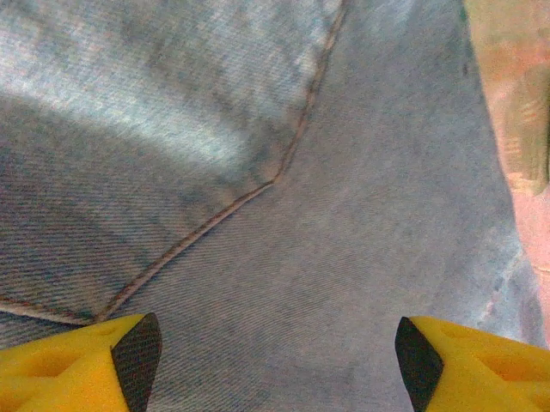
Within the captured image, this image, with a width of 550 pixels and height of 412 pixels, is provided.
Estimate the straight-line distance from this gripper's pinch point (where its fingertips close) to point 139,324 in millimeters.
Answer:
37

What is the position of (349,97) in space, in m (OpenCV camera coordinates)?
(0.036, -0.052, 0.162)

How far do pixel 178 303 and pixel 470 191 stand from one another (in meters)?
0.242

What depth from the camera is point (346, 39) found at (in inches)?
6.00

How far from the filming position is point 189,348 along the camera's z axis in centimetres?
13.6

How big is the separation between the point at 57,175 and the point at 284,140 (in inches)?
3.31

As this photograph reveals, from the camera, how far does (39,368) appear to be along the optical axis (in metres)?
0.068

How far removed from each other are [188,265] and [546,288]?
1.936ft

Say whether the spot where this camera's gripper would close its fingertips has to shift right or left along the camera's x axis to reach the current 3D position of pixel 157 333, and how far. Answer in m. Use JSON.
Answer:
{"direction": "left", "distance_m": 0.033}

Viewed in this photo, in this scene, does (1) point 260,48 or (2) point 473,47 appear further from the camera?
(2) point 473,47

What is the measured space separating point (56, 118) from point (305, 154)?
0.095 meters

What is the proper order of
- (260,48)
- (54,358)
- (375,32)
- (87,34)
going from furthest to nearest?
(375,32)
(260,48)
(87,34)
(54,358)

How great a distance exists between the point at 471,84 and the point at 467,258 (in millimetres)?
147

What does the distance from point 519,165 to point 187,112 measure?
1.111 feet

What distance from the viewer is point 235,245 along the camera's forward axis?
0.139 metres

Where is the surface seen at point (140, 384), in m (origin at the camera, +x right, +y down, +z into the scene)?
(-0.033, 0.044, 0.082)

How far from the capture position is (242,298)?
0.147m

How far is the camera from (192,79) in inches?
4.47

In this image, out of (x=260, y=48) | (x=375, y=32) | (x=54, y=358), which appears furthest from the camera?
(x=375, y=32)

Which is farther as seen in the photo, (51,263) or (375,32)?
(375,32)

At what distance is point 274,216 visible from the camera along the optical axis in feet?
0.488

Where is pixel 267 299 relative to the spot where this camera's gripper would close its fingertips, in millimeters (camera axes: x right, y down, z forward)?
(-4, 14, 61)

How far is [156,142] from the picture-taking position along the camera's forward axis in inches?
4.33

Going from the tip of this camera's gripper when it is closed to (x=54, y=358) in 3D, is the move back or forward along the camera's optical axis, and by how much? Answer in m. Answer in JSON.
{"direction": "back", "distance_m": 0.024}

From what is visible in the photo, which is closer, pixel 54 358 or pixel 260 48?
pixel 54 358

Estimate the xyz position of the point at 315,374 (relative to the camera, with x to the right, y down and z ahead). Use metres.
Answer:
(0.023, 0.097, 0.192)

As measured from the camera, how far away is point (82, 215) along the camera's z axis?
3.89 inches
